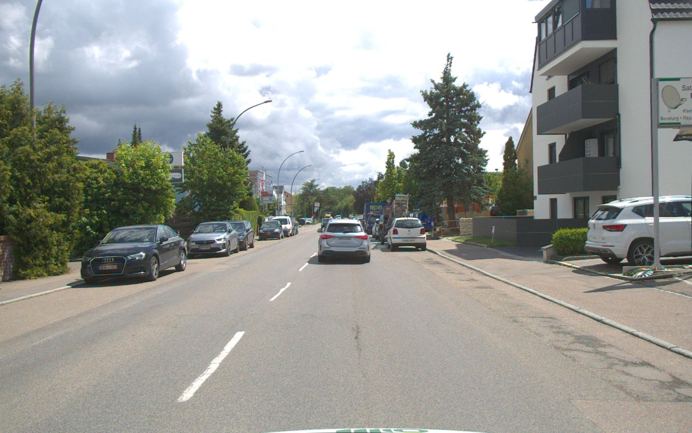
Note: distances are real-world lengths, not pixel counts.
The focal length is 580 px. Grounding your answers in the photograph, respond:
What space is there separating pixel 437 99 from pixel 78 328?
118ft

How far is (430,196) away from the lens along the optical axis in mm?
41158

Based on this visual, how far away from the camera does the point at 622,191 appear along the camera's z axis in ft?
77.6

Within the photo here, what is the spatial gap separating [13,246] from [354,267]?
9643 mm

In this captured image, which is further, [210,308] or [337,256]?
[337,256]

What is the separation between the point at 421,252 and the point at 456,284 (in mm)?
12242

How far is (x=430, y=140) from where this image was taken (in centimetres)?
4191

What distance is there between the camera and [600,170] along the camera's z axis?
23.7 meters

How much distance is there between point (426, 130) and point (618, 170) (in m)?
18.4

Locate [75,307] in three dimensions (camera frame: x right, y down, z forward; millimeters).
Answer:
(-5191, 1688, 10947)

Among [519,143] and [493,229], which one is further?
[519,143]

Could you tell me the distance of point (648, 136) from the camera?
21.6 m

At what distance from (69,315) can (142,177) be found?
16.0 metres

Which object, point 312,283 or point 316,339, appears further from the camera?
point 312,283

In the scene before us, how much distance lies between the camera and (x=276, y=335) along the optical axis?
7816mm

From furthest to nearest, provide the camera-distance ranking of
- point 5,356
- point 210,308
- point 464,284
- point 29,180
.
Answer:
point 29,180 > point 464,284 > point 210,308 > point 5,356

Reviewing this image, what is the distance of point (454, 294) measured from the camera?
11.8 m

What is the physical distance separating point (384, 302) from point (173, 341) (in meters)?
4.46

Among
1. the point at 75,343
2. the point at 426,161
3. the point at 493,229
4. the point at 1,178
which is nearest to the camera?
the point at 75,343

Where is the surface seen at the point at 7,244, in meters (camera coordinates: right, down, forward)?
(-9.04, 0.79, 15.28)

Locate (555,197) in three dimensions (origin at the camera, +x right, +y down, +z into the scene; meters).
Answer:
(10.79, -0.75, 30.77)

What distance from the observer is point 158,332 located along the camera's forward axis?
8.07m

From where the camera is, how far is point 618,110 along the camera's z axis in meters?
23.6
